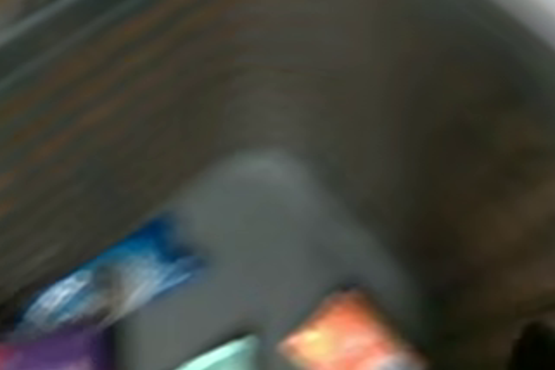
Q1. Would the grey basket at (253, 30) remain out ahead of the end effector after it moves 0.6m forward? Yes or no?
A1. no

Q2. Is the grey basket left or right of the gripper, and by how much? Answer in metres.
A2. right 0.007m

